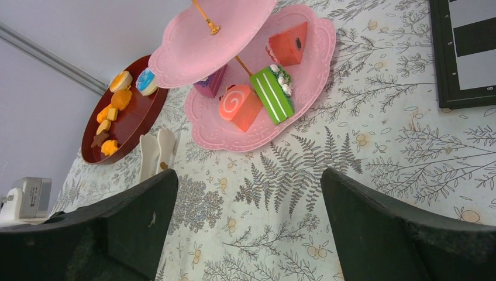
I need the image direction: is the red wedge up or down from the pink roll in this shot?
Up

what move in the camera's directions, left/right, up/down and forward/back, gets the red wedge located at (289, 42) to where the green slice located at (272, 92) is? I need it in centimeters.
2.5 cm to the left, 7.0 cm down, 1.6 cm back

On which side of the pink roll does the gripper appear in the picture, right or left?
Right

